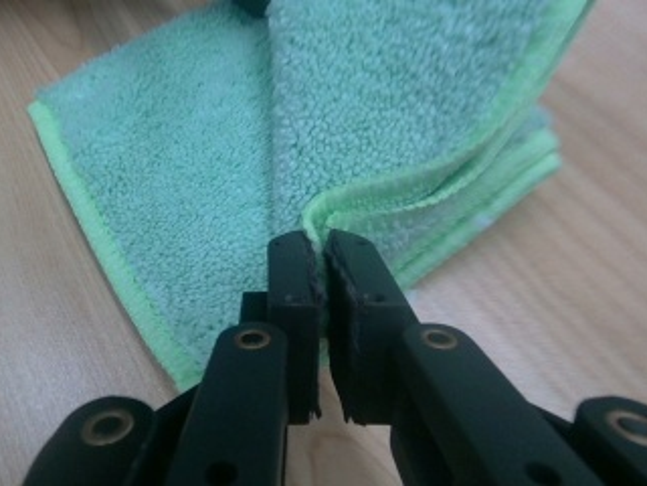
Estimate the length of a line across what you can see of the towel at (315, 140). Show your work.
Real span ≈ 14.1 cm
Edges: (89, 244), (580, 20)
Span in the image = √((580 - 89)² + (244 - 20)²) = 540 px
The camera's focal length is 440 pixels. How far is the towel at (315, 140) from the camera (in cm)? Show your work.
Distance = focal length · real span / span in the image = 440 · 14.1 / 540 = 11.5 cm
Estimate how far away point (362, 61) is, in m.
0.13
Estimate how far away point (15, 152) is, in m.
0.16
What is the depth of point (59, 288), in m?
0.14
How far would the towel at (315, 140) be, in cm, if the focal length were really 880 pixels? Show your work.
Distance = focal length · real span / span in the image = 880 · 14.1 / 540 = 23.0 cm
